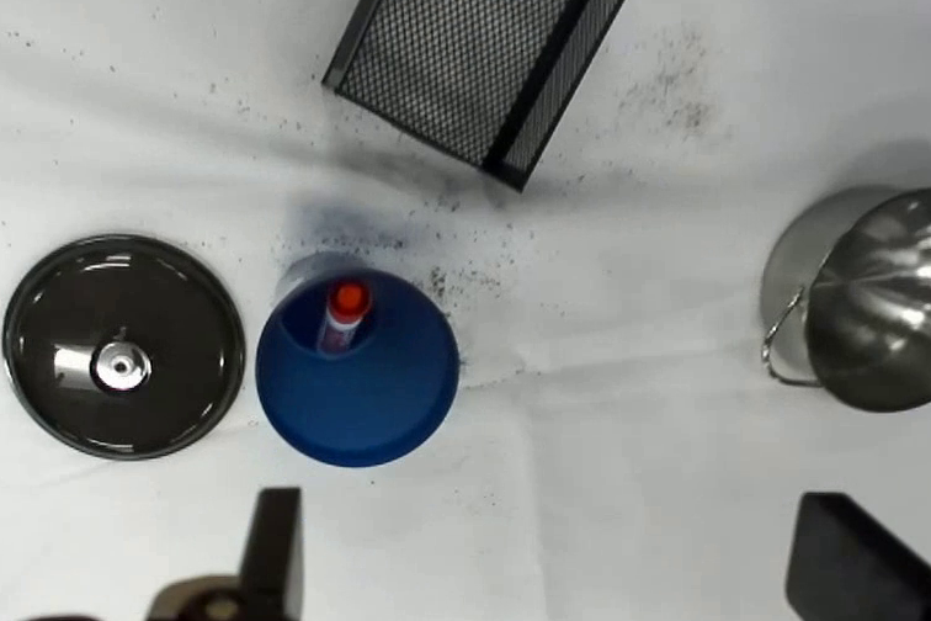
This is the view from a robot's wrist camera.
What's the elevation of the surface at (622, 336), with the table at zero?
0.0 cm
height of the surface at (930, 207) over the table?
4.0 cm
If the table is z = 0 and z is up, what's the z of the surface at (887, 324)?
2.1 cm
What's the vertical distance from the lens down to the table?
46.8 cm
